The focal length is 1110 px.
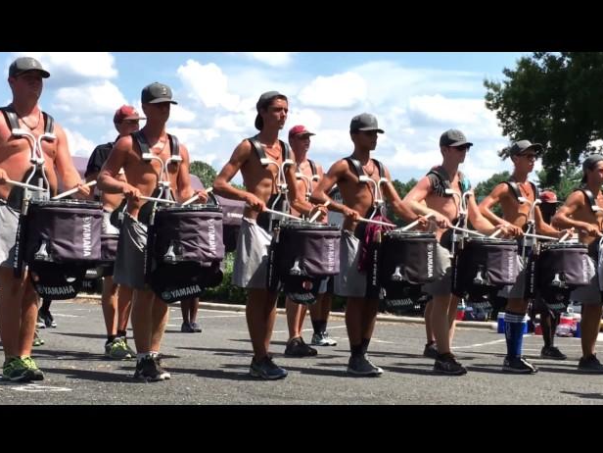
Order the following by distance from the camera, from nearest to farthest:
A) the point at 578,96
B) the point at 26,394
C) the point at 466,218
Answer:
1. the point at 26,394
2. the point at 466,218
3. the point at 578,96

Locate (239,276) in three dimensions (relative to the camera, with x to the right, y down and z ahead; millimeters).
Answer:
(-465, 377, 8327)

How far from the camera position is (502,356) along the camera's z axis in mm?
12351

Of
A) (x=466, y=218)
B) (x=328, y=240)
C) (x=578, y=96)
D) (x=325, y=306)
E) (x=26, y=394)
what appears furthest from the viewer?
(x=578, y=96)

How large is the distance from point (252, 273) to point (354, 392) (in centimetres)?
125

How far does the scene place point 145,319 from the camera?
312 inches

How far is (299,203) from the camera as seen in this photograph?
8.84 m

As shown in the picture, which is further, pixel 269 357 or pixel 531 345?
pixel 531 345

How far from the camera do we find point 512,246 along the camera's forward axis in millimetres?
9517

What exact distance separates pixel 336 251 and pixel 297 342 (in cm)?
303

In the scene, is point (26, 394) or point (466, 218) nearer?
point (26, 394)

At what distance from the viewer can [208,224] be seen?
756 centimetres

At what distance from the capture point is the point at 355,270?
8.93m

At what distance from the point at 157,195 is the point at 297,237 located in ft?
3.47

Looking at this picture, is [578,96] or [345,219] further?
[578,96]

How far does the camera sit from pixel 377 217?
909 centimetres

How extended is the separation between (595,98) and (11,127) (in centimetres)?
2591

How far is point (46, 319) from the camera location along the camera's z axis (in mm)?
13612

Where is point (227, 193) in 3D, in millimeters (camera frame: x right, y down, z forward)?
(-557, -247, 8391)

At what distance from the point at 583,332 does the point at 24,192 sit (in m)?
5.80

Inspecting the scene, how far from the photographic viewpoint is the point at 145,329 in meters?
7.92

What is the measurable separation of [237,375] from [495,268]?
2394 mm

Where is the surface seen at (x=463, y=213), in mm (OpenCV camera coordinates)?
(1427, -116, 9806)
